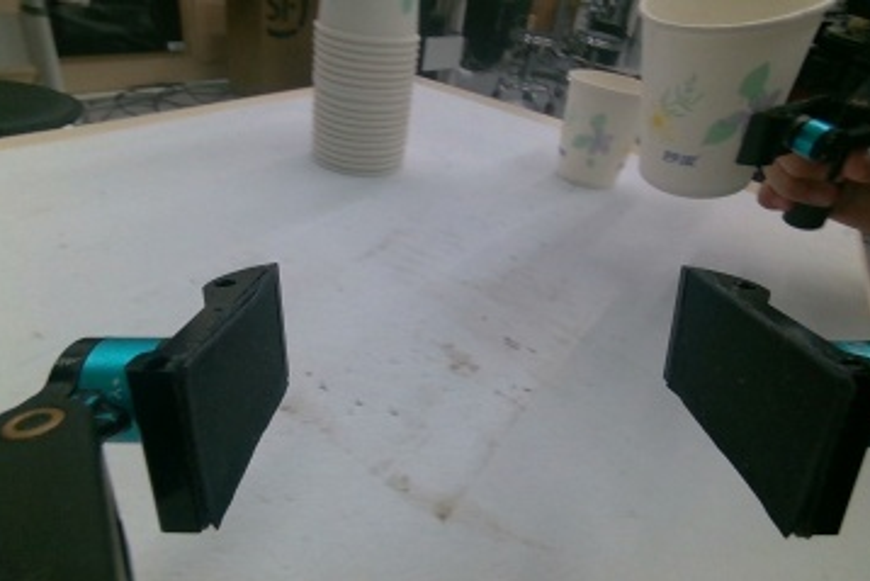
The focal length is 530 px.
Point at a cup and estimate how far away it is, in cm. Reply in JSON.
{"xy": [603, 98], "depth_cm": 39.6}
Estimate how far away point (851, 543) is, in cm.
18.6
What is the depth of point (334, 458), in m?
0.18
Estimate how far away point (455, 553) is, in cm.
16.1
